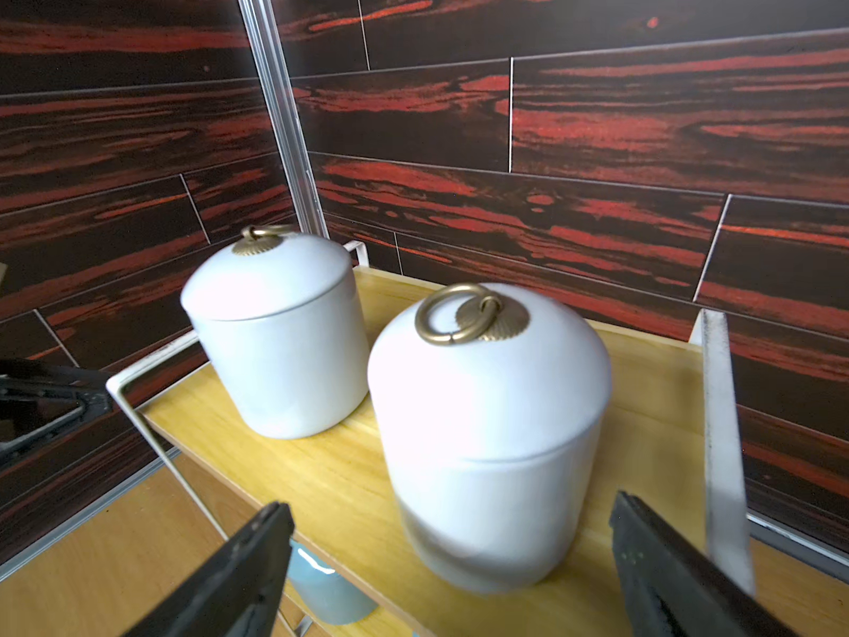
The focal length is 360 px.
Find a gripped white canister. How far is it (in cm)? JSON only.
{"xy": [273, 308], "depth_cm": 14.6}
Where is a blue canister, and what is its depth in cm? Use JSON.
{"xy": [339, 604], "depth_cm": 25.3}
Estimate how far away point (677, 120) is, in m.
0.325
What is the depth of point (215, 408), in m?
0.211
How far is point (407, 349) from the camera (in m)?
0.104
